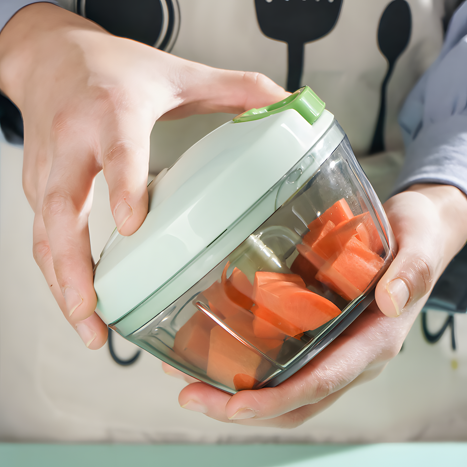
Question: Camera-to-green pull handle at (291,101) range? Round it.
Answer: 24 cm.

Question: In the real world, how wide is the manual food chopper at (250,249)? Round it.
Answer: 12 cm.

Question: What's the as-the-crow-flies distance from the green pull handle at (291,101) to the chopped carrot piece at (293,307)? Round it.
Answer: 9 cm.

